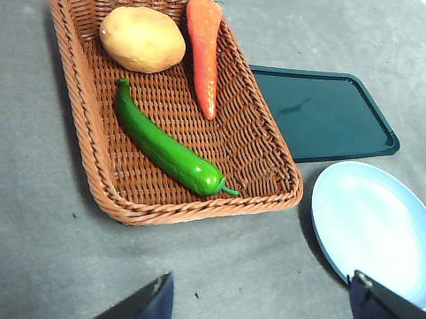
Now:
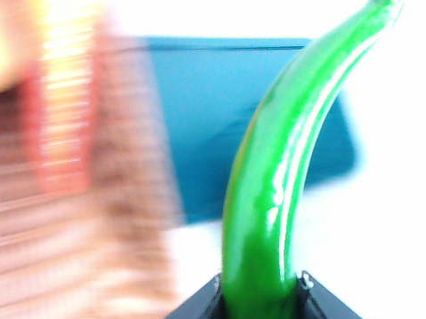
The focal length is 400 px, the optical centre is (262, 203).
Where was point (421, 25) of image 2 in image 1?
out of view
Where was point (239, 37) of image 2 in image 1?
[311, 70]
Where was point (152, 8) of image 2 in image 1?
[259, 51]
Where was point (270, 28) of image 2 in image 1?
[330, 68]
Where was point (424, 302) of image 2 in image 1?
out of view
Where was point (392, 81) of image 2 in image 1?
[424, 108]
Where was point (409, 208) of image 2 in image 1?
out of view
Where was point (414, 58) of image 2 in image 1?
out of view
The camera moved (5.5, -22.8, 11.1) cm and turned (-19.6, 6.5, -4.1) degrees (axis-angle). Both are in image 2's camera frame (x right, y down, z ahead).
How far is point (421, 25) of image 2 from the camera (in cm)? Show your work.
In image 1: out of view, so can't triangulate
Depth ~ 62.7 cm
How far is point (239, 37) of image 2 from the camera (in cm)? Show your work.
In image 1: (311, 70)
Lens distortion: small
Corrected for the turn = (311, 70) rotated by (19.6, -6.5, 4.1) degrees = (287, -104)
Shift in y = -104 - 37 = -141 px
Pixels from centre = -104 - 203 = -307 px
Depth = (focal length * move down - pixels from centre * move ahead) / shift = (400 * (-22.8) - (-307) * 11.1) / (-141) = (-9120 - (-3407.7)) / (-141) = -5712.3 / (-141) = 40.5 cm
